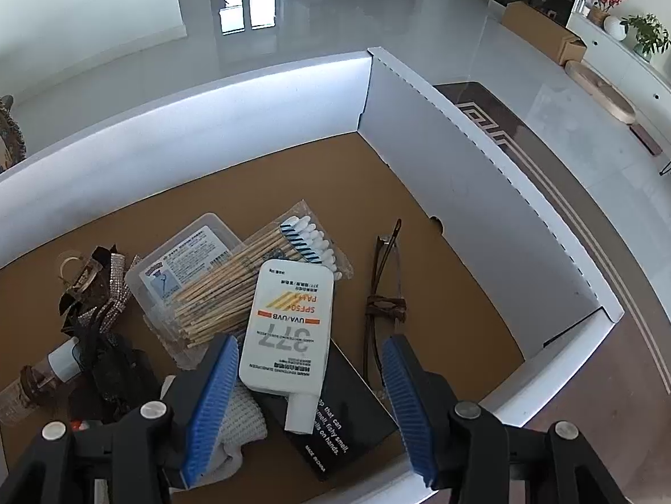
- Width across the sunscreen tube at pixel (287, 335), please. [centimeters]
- My estimate is 4.8 centimeters.
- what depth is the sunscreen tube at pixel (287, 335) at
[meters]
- Approximately 0.194 meters.
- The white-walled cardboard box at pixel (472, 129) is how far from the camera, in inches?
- About 9.2 inches.
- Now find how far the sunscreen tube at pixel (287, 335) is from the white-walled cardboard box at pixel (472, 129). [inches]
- Around 7.8 inches.
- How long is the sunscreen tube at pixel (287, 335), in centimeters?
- Roughly 8.1 centimeters.
